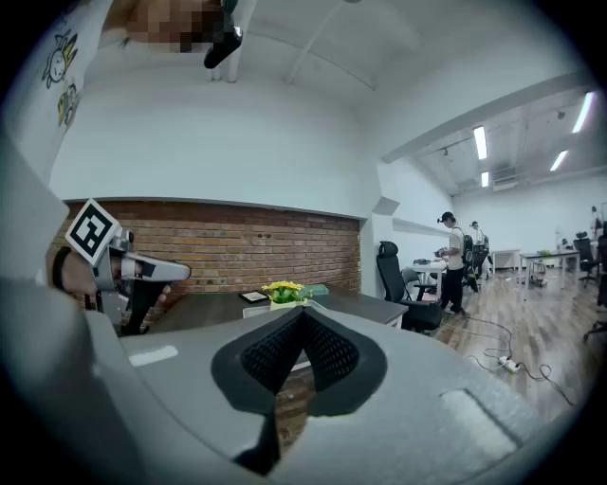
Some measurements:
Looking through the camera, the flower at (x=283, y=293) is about 0.60 m away.
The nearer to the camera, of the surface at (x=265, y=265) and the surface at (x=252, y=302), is the surface at (x=252, y=302).
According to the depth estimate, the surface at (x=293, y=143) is 1.18 m from the camera.
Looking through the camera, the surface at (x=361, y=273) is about 1.57 m away.
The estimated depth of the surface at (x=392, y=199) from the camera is 1.41 m.
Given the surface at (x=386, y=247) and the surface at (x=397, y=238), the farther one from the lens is the surface at (x=397, y=238).
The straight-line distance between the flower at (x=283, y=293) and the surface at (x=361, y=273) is 1.24 m.
